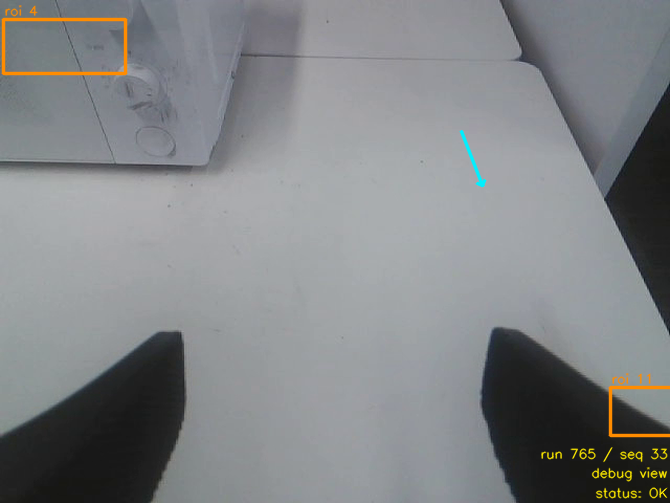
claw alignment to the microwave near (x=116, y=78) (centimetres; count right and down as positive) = [-17, -3]
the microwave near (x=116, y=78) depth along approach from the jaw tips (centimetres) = 35
